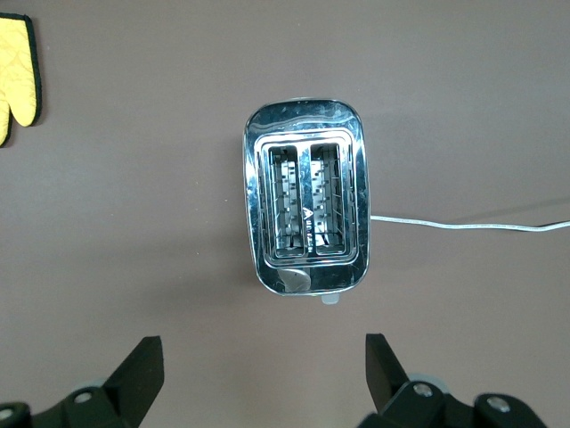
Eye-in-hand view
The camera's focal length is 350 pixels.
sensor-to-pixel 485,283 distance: 62.0 centimetres
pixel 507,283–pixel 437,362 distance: 19.3 centimetres
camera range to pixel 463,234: 61.1 centimetres
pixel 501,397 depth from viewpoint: 9.9 centimetres
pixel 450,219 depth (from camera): 60.8 centimetres
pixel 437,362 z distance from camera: 63.9 centimetres
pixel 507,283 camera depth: 61.9 centimetres
